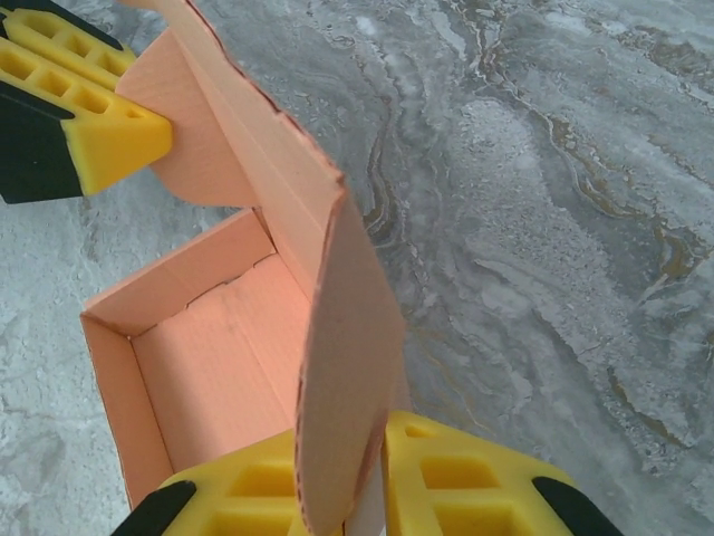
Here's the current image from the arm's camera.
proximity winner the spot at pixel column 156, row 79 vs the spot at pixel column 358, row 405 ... spot at pixel column 358, row 405
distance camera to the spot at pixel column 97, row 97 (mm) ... 160
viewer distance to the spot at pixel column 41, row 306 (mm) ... 289
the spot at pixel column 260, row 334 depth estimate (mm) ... 233
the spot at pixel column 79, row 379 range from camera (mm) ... 253
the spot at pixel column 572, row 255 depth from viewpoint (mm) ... 225
